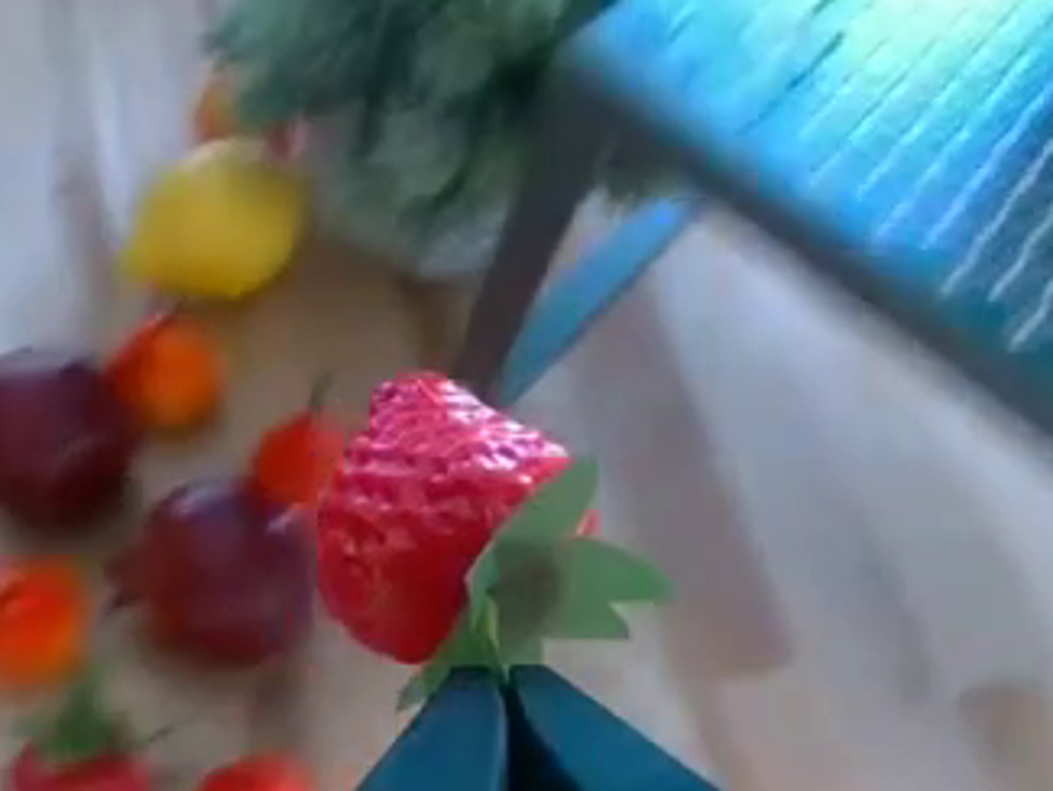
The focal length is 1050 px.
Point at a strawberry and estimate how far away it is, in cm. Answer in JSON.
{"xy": [464, 565], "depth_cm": 10.7}
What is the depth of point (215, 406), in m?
0.31
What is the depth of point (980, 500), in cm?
34.3
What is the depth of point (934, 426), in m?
0.35
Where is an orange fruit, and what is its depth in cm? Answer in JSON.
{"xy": [24, 607], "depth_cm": 24.6}
